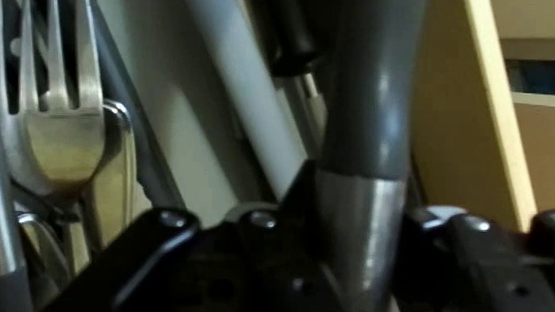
depth from camera for point (215, 228)
(in millimeters)
Around 120 millimeters
What's the z-distance of point (351, 186) from the camera? (in millimeters)
Around 128 millimeters
dist point (458, 152) to point (472, 246)? (in millimeters)
Around 166 millimeters
